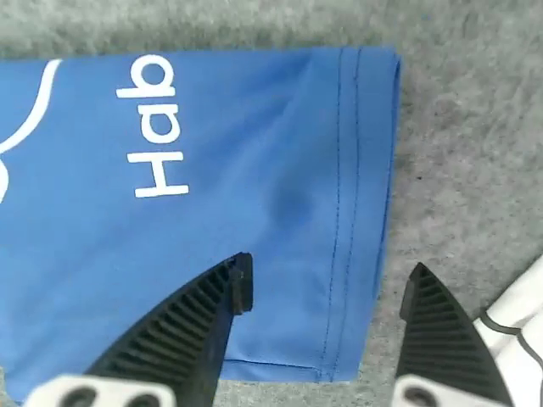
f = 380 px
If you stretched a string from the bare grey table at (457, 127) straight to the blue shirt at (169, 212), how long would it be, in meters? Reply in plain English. The distance separating the bare grey table at (457, 127) and the blue shirt at (169, 212) is roughly 0.119 meters.
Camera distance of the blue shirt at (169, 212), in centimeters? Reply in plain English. The camera sees the blue shirt at (169, 212) at a depth of 15.6 centimeters.
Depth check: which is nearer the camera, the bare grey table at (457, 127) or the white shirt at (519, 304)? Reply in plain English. Weighing the bare grey table at (457, 127) against the white shirt at (519, 304) for camera distance, the nearer is the bare grey table.
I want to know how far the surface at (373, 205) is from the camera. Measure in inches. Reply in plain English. The distance between the lens and the surface at (373, 205) is 6.2 inches.
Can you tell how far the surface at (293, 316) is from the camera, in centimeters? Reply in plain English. The surface at (293, 316) has a depth from the camera of 18.2 centimeters.
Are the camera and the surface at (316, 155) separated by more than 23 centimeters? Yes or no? no
